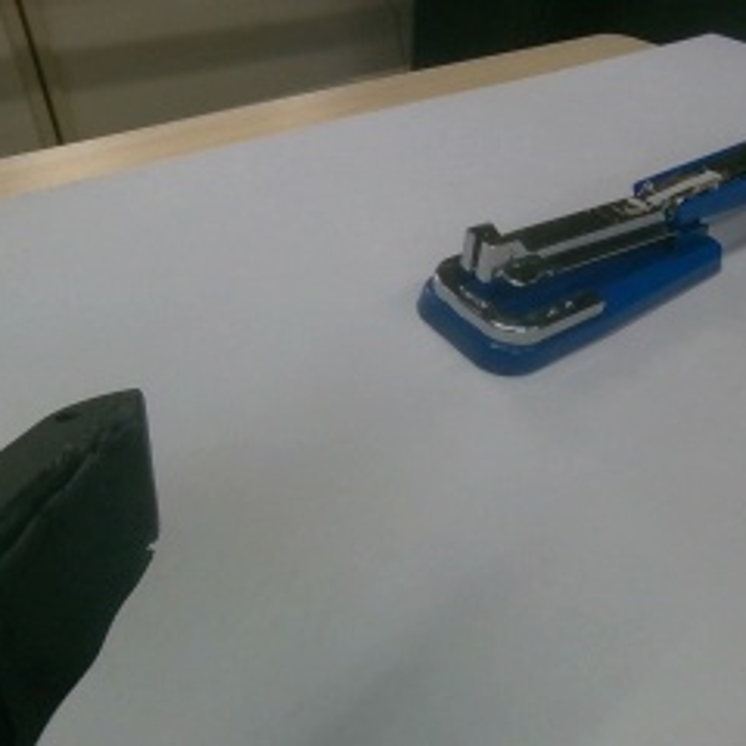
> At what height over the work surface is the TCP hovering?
3.0 in
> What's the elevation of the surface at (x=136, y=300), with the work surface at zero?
0.0 in
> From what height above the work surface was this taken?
6.2 in
